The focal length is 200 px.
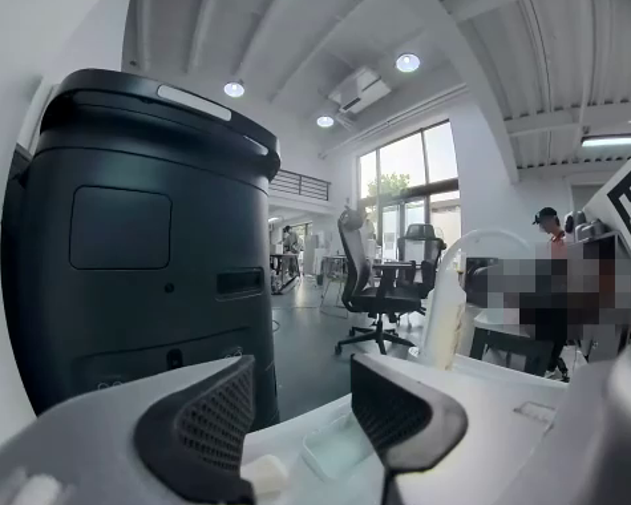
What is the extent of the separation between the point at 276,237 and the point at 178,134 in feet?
19.020

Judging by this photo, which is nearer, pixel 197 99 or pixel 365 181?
pixel 197 99

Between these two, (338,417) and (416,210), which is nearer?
(338,417)

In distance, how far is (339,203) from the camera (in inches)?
254.62

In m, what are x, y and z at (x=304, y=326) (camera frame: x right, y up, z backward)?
(-0.107, -0.791, -2.056)

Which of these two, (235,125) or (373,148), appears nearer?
(235,125)

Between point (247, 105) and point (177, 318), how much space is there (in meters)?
6.333

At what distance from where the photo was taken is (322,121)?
17.640 ft

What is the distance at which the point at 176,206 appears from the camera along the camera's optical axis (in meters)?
0.285

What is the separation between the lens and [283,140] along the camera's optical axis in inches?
218.11

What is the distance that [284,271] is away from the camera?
4590mm

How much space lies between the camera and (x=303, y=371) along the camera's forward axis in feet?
4.016

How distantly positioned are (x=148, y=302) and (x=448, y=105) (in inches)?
233.44

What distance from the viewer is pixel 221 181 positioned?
13.90 inches

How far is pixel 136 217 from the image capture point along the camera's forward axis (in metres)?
0.236

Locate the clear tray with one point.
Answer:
(338, 447)

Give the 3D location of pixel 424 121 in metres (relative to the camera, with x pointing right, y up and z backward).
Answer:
(2.756, 3.262, -4.230)

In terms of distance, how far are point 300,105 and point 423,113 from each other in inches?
133.50
